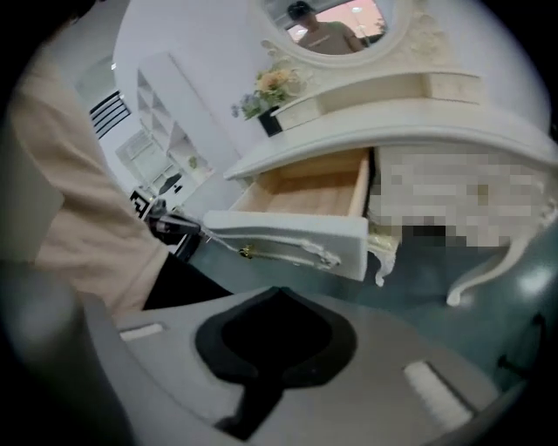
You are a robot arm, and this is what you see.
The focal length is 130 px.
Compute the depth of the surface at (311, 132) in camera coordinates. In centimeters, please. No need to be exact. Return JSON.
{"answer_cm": 29}

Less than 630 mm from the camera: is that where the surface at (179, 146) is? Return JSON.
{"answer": false}

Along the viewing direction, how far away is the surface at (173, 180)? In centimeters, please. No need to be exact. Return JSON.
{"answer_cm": 174}

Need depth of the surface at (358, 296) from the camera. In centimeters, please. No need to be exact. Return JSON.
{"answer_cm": 60}

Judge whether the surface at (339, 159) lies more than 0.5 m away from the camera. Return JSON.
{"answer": false}

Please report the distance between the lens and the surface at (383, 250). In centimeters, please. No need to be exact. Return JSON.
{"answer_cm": 36}

